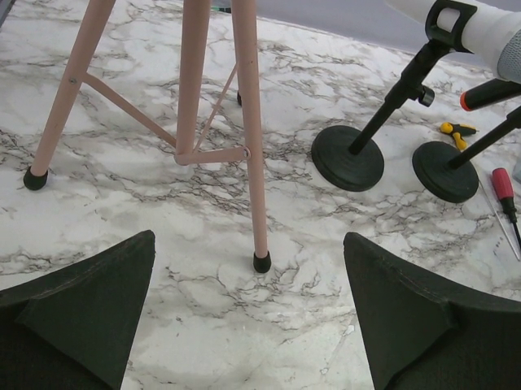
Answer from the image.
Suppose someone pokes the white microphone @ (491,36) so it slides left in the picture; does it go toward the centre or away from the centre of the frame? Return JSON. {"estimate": "toward the centre"}
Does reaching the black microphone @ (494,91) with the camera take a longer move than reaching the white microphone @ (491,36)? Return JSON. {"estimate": "yes"}
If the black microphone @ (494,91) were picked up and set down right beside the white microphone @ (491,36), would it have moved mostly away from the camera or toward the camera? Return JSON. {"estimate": "toward the camera"}
